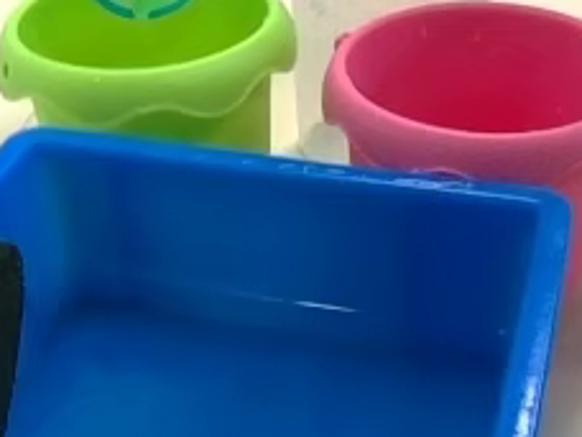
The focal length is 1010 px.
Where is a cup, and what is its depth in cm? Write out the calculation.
Location: (182, 77)
Opposite edges: (3, 31), (289, 68)
Apparent span = √((289 − 3)² + (68 − 31)²) = 288 px
Physical span ≈ 11.1 cm
Distance = focal length × physical span ÷ apparent span = 1010 × 11.1 ÷ 288 = 38.9 cm
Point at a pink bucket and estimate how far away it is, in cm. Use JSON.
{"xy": [470, 90], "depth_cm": 41.2}
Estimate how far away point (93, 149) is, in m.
0.348
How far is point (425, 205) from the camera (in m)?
0.322
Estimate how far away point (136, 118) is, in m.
0.364
